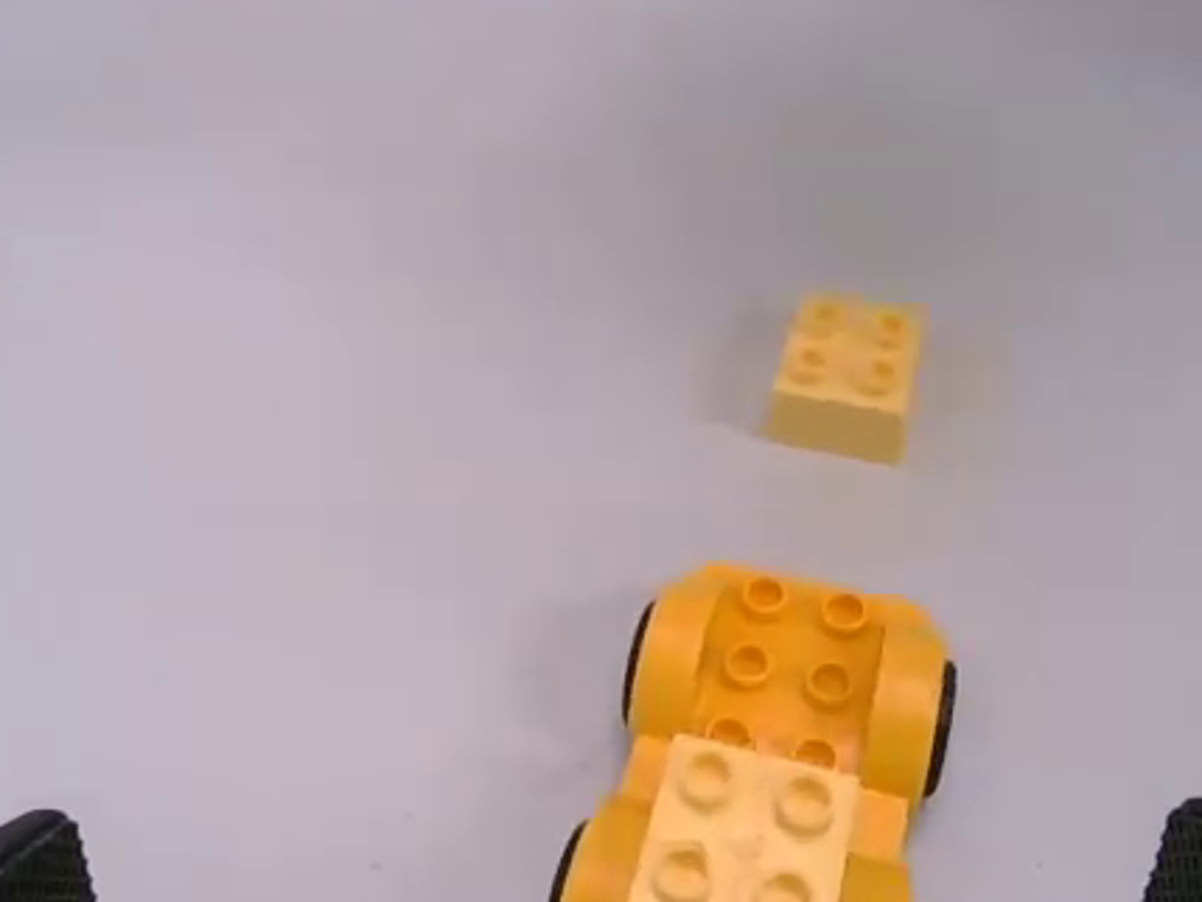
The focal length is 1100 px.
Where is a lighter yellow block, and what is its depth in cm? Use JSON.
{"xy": [839, 401], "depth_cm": 25.8}
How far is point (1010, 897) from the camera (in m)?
0.201
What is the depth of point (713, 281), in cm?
31.2
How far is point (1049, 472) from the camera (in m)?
0.261
